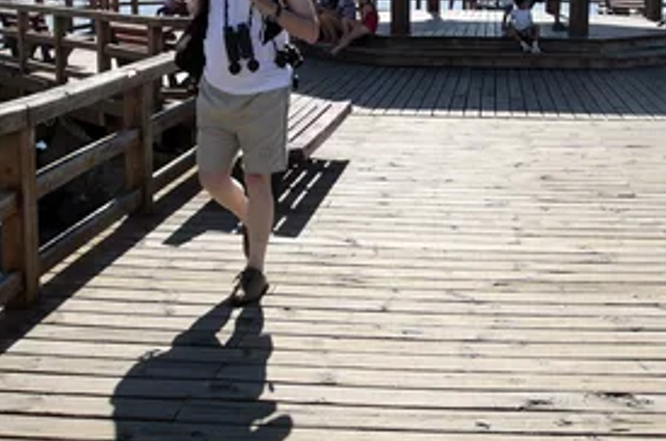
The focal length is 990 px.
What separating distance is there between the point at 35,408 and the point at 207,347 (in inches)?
29.3

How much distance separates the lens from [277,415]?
3586mm

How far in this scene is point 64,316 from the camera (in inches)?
180

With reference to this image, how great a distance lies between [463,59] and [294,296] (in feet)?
30.9

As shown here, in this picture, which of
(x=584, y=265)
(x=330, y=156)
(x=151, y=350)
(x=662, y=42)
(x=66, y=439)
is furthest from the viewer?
(x=662, y=42)

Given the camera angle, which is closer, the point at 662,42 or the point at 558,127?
the point at 558,127

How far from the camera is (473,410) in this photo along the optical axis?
11.7 ft

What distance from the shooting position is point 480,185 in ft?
23.0

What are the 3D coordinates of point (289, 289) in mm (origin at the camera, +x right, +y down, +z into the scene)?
(-198, 325, 4905)

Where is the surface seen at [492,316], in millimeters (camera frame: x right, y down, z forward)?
(726, 431, 4492)

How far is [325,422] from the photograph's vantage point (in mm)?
3503

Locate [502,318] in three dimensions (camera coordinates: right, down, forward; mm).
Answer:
(765, 440, 4464)

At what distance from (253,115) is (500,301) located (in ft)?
4.73

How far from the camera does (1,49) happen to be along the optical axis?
52.4 feet

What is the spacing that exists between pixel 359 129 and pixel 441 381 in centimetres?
564

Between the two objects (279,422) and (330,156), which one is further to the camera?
(330,156)

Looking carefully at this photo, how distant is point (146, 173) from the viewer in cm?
615

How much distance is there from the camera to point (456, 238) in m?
5.74

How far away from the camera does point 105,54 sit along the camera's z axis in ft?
34.1

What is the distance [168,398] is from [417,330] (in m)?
1.12

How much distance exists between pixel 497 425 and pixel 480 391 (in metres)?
0.28

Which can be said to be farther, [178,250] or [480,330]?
[178,250]

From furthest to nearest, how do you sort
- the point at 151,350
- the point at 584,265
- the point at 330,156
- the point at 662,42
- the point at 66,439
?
1. the point at 662,42
2. the point at 330,156
3. the point at 584,265
4. the point at 151,350
5. the point at 66,439
